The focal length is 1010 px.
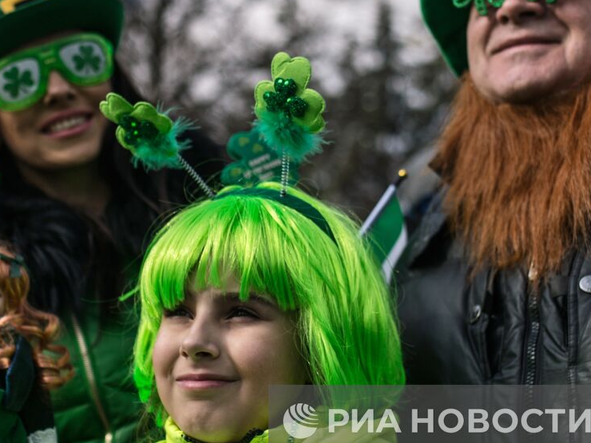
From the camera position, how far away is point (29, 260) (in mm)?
2726

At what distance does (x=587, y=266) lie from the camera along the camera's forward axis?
2.45 metres

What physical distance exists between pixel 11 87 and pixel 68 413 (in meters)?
0.96

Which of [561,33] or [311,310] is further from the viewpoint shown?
[561,33]

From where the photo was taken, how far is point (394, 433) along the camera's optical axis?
2312 millimetres

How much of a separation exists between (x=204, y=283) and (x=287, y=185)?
35 centimetres

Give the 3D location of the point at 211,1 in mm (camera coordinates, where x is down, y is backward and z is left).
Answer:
(-3294, -15008, 1264)

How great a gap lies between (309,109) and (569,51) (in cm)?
84

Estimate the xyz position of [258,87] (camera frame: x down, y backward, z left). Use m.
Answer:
(-0.31, -2.29, 0.08)

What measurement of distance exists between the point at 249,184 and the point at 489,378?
0.76m

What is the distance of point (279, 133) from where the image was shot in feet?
7.47

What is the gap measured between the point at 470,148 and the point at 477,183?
137 mm

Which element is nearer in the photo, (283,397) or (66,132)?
(283,397)

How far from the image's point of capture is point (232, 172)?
259 centimetres

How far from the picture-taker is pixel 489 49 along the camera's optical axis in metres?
2.76

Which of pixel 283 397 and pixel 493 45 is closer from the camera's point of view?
pixel 283 397

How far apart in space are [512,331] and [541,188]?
1.36 feet

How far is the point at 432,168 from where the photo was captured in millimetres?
3040

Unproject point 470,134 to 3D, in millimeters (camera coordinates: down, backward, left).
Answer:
(-255, -2954, -509)

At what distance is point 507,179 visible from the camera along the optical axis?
276 centimetres

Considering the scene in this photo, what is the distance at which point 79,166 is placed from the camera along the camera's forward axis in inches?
121
